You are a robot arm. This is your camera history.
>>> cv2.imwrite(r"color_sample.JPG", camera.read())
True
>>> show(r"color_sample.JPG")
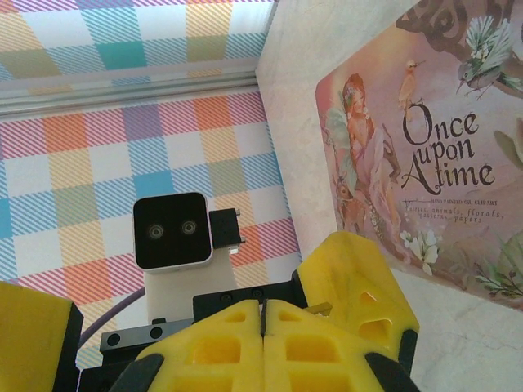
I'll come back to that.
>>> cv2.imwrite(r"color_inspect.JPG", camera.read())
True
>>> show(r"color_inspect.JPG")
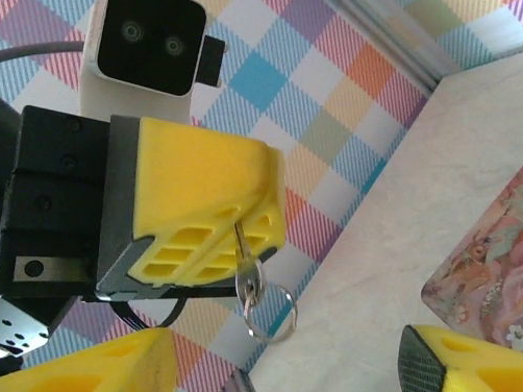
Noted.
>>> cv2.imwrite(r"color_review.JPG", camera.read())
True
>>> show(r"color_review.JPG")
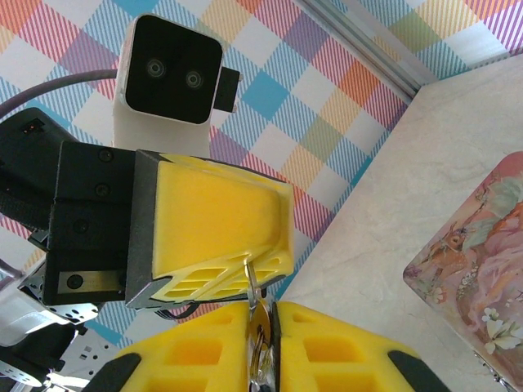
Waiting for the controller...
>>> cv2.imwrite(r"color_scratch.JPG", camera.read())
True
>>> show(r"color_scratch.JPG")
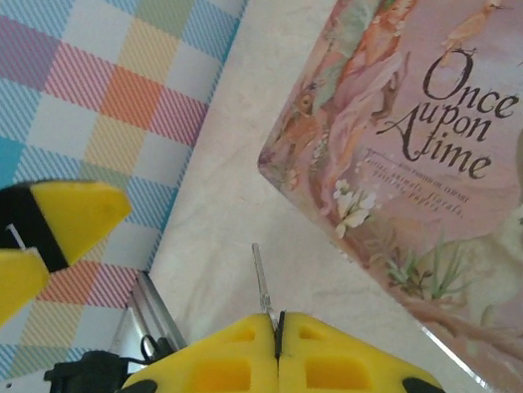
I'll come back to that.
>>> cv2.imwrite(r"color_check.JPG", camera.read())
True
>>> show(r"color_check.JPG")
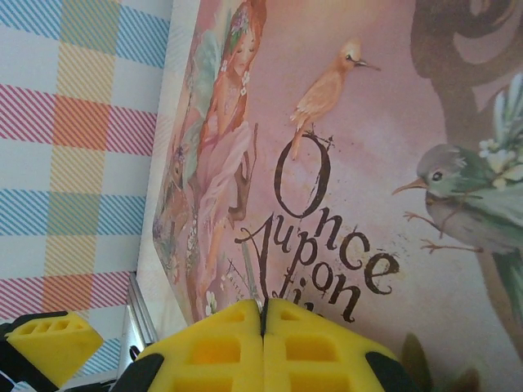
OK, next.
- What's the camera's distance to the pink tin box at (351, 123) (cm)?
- about 8.4 centimeters
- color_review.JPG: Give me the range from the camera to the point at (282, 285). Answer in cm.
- about 79.6 centimeters
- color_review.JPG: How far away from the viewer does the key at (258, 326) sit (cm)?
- about 8.2 centimeters
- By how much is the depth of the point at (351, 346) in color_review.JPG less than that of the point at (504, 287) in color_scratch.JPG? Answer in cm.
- 7.9 centimeters
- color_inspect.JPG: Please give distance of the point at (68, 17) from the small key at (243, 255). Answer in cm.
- about 74.2 centimeters
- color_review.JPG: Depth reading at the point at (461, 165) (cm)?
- about 50.9 centimeters
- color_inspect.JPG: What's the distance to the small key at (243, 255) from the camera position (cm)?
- about 12.7 centimeters
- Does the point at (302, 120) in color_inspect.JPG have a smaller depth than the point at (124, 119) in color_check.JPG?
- no
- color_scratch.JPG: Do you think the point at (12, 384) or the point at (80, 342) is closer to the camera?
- the point at (12, 384)
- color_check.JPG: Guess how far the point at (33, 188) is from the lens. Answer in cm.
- about 57.7 centimeters
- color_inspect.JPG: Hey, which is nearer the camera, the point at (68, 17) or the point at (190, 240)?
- the point at (190, 240)
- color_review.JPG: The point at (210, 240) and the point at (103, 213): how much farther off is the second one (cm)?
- about 4.7 centimeters
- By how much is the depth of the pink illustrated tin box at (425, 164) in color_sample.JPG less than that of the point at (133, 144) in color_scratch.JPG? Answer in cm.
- 50.4 centimeters
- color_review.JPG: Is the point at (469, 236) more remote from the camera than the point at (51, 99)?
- no
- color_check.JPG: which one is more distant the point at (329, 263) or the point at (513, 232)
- the point at (329, 263)
